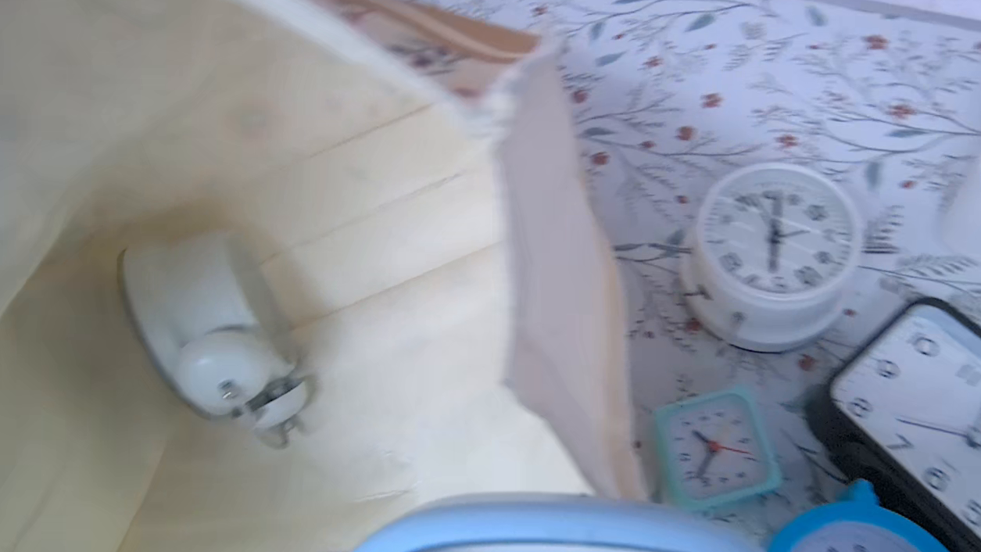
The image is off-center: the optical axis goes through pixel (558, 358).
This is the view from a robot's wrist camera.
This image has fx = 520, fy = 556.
(1) Using a camera-centered coordinate system with x right, y down, z forward, where is the light-blue square alarm clock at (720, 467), in centimetres?
Solution: 9.5, 6.5, 31.1
